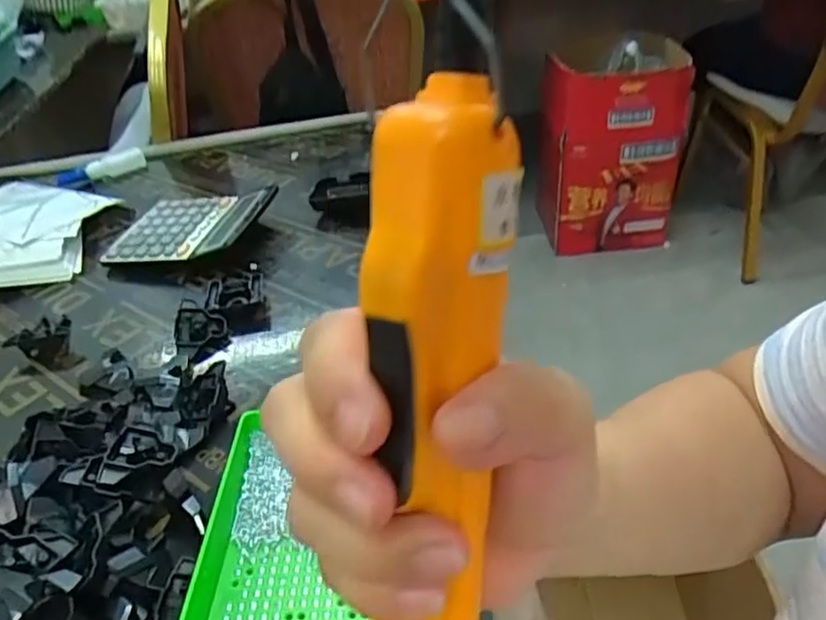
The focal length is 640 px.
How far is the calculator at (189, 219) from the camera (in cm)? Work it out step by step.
Opposite edges: (100, 262), (278, 187)
True size ~ 22.0 cm
Size in pixels = sqrt((278 - 100)**2 + (262 - 187)**2) = 193 px
Distance from the camera = focal length * true size / size in pixels = 640 * 22.0 / 193 = 73.0 cm
